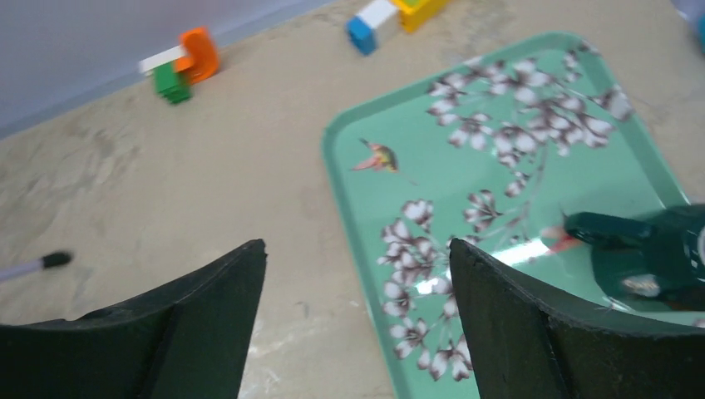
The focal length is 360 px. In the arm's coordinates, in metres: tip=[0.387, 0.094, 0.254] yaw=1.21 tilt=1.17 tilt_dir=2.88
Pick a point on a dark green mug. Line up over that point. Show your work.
Dark green mug: pixel (649, 248)
Where the gripper would land: (409, 307)
Offset right in the image: about 0.182 m
Offset up in the image: about 0.030 m
Image right, in the arm's axes = (cos(yaw), sin(yaw)) = (cos(1.21), sin(1.21)) = (0.353, 0.936)
Image up, in the arm's axes = (-sin(yaw), cos(yaw)) = (-0.936, 0.353)
Move = offset right * image right + offset up * image up = 0.182 * (0.353, 0.936) + 0.030 * (-0.936, 0.353) = (0.036, 0.181) m
Goal = tip + move = (0.387, 0.094) + (0.036, 0.181) = (0.423, 0.275) m
Distance to move = sqrt(0.036^2 + 0.181^2) = 0.185 m
Lined up already (within 0.02 m)? 0.185 >= 0.02, so no
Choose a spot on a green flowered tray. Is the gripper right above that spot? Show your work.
Green flowered tray: pixel (505, 145)
Where the gripper would land: (409, 307)
Offset right in the image: about 0.110 m
Offset up in the image: about 0.160 m
Image right, in the arm's axes = (cos(yaw), sin(yaw)) = (cos(1.21), sin(1.21)) = (0.353, 0.936)
Image up, in the arm's axes = (-sin(yaw), cos(yaw)) = (-0.936, 0.353)
Move = offset right * image right + offset up * image up = 0.110 * (0.353, 0.936) + 0.160 * (-0.936, 0.353) = (-0.111, 0.159) m
Goal = tip + move = (0.387, 0.094) + (-0.111, 0.159) = (0.276, 0.253) m
Distance to move = sqrt((-0.111)^2 + 0.159^2) = 0.194 m
Lined up (within 0.02 m)? 0.194 >= 0.02, so no
